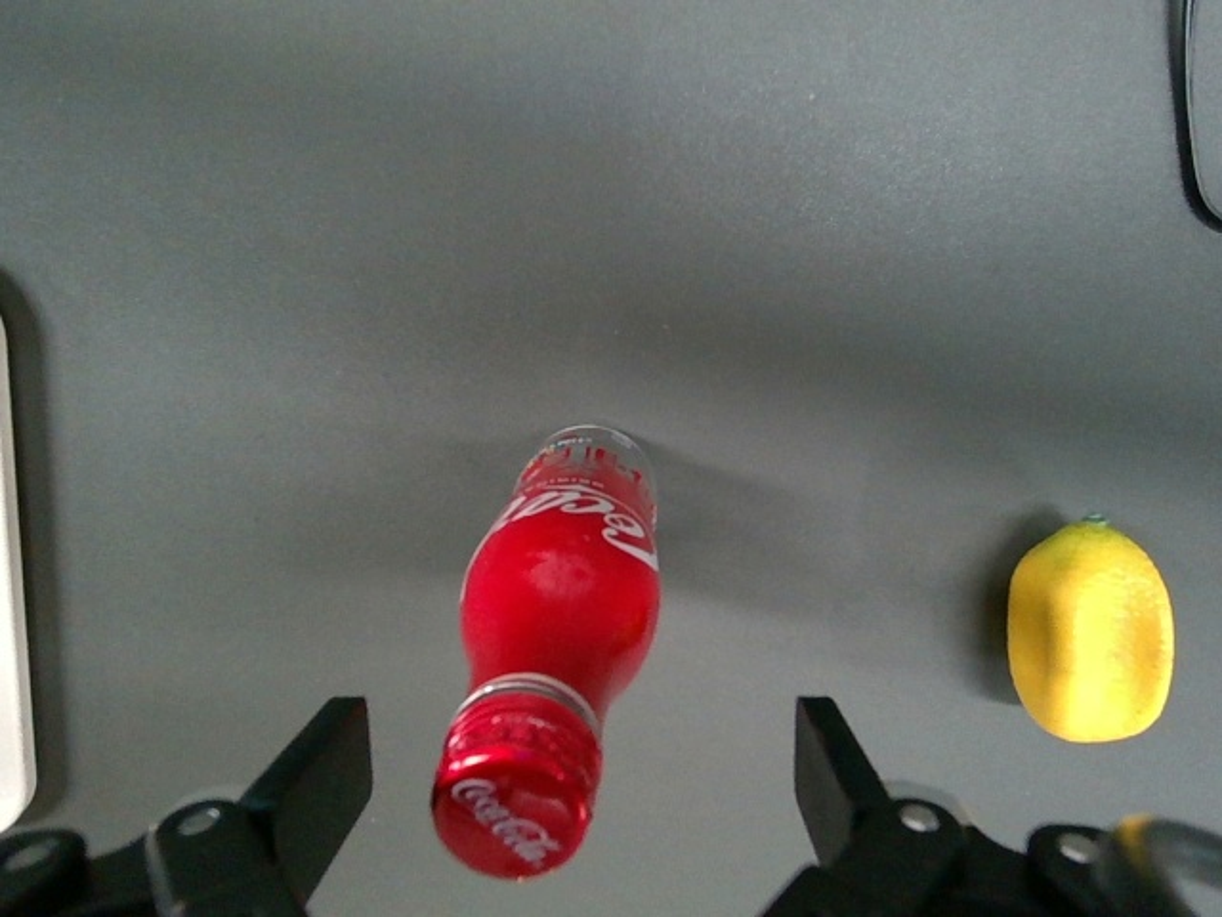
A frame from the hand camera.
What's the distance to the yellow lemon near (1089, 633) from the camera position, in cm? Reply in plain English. Looking through the camera, the yellow lemon near (1089, 633) is about 25.5 cm away.
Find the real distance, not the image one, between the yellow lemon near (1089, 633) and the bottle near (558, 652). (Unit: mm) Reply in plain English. From the yellow lemon near (1089, 633) to the bottle near (558, 652) it is 207 mm.
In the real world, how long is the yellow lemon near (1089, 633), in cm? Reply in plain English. A ruler laid along the yellow lemon near (1089, 633) would read about 8.2 cm.
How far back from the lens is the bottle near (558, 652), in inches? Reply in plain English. Looking through the camera, the bottle near (558, 652) is about 5.9 in away.
